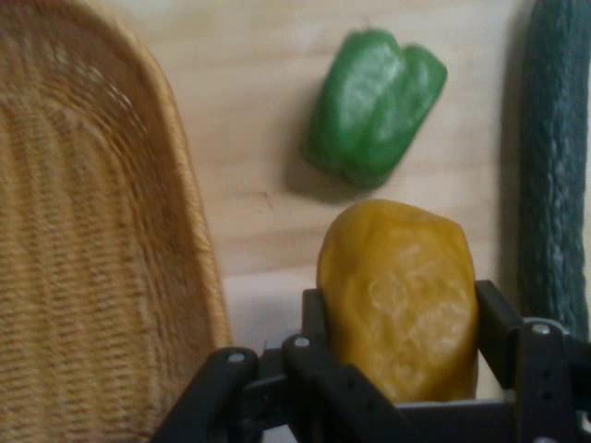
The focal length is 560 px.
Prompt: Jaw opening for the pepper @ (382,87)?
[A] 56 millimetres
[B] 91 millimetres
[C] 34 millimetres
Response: A

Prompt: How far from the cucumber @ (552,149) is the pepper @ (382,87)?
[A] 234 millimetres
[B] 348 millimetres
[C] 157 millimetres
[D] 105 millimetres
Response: D

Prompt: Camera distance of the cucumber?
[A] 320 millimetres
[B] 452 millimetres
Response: A

